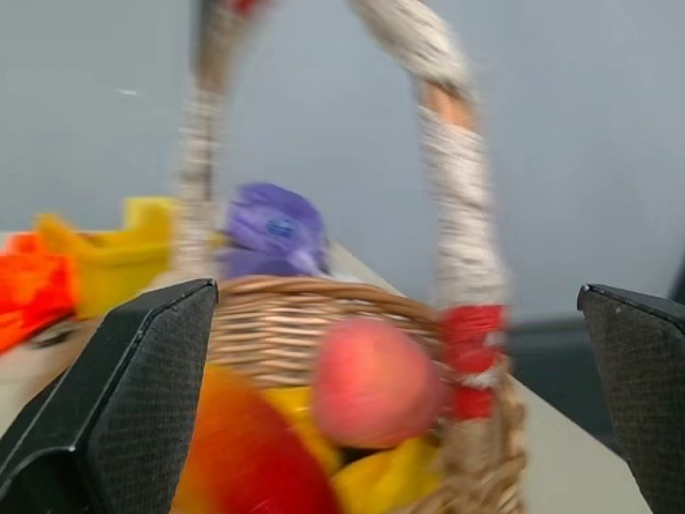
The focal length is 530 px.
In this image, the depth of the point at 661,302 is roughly 82 millimetres.
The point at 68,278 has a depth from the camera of 456 millimetres.
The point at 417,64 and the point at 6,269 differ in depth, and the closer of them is the point at 417,64.
